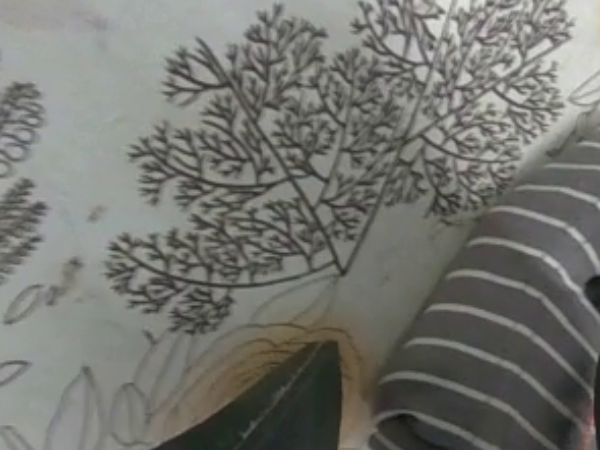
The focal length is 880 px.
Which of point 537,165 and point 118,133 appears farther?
point 537,165

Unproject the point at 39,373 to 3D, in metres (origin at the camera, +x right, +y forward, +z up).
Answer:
(-0.034, 0.126, -0.020)

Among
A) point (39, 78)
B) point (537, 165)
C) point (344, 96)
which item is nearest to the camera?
point (39, 78)

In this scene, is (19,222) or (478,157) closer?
(19,222)

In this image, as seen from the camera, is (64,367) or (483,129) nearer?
(64,367)

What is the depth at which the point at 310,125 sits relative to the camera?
130 mm

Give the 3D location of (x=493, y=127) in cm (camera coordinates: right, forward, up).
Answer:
(3.3, 14.9, 1.7)

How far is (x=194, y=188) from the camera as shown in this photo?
0.125 m

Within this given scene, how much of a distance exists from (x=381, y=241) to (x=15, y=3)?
68mm

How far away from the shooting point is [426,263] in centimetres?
15.6

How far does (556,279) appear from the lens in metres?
0.148

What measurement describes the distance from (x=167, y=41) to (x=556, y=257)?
74 millimetres

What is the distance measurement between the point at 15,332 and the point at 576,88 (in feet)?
0.331

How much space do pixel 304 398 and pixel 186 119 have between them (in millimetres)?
40

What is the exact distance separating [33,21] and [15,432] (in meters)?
0.056

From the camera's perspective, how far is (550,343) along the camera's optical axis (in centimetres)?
14.6

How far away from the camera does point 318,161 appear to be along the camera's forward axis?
134 millimetres

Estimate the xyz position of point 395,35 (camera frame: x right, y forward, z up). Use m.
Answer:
(0.014, 0.131, 0.028)

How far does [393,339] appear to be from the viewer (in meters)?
0.160

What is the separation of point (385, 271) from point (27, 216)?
60 millimetres

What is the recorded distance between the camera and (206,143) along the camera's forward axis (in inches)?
4.85

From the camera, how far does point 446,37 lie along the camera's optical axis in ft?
0.446

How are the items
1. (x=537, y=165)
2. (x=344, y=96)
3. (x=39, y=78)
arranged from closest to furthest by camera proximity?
1. (x=39, y=78)
2. (x=344, y=96)
3. (x=537, y=165)
